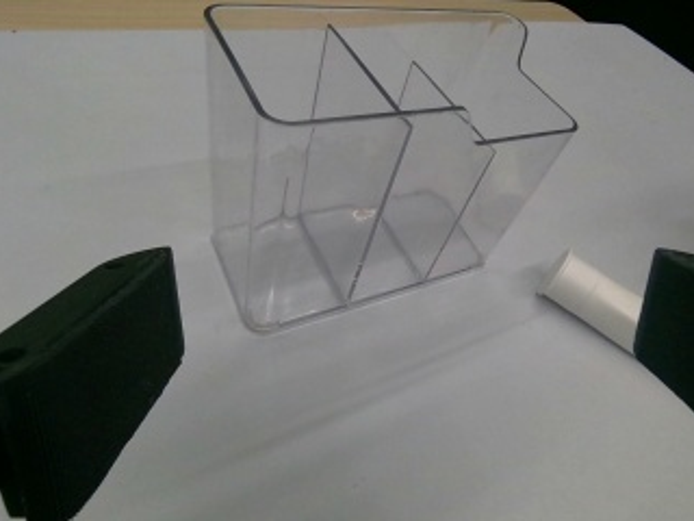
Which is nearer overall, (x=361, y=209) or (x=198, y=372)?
(x=361, y=209)

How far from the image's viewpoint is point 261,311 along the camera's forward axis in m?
0.185

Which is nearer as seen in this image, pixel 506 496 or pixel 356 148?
pixel 356 148

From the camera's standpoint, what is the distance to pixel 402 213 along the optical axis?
167mm

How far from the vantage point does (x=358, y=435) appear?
0.173 metres

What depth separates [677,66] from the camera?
0.482 meters

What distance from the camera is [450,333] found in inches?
8.23

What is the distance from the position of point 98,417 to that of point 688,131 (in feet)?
1.589

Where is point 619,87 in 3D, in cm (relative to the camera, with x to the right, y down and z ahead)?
(24.9, -15.8, 41.3)

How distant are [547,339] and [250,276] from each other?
14.3 centimetres

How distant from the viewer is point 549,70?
0.401 meters

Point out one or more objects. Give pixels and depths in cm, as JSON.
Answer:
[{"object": "organizer", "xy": [374, 163], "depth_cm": 13.9}, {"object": "white cylinder", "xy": [593, 296], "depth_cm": 21.7}]

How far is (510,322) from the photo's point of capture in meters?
0.220

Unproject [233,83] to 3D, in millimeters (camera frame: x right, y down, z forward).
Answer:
(-30, -47, 126)

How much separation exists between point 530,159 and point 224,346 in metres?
0.137

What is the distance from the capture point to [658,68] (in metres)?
0.465

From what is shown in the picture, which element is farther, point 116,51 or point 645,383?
point 116,51

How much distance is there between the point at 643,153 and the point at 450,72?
9.26 inches
